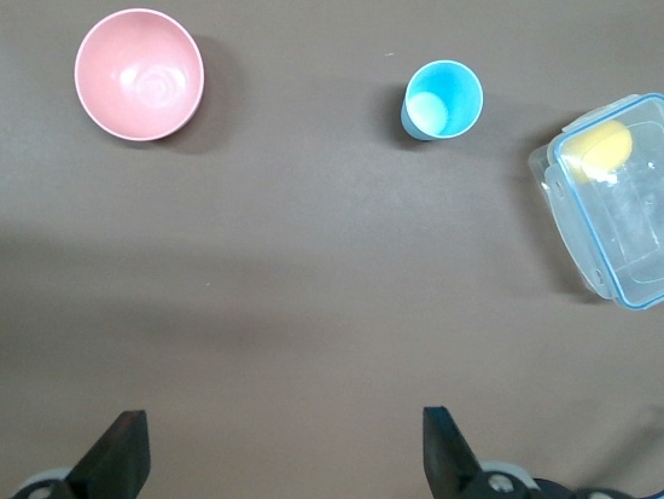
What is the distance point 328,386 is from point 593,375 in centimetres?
32.2

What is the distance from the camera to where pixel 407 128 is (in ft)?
1.74

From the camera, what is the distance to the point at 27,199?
20.91 inches

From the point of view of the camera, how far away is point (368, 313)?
558mm

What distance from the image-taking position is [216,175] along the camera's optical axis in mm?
539

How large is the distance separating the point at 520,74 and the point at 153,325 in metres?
0.52

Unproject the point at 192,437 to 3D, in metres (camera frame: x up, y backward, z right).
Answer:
(-0.228, -0.561, -0.169)

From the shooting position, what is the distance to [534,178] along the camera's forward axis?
21.85 inches

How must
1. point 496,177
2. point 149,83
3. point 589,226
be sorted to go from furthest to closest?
point 496,177 → point 149,83 → point 589,226

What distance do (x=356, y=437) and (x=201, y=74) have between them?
17.81 inches

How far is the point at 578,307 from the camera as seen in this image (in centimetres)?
56.8

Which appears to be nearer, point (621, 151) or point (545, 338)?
point (621, 151)

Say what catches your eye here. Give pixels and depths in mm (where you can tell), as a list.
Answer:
- clear lidded box [628,199]
- pink bowl [139,74]: 514 mm

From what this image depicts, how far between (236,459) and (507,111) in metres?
0.53

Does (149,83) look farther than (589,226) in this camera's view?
Yes

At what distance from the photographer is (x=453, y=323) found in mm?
563

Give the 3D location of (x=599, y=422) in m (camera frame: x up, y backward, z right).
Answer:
(-0.212, -0.580, 0.327)

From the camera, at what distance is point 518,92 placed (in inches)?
21.52
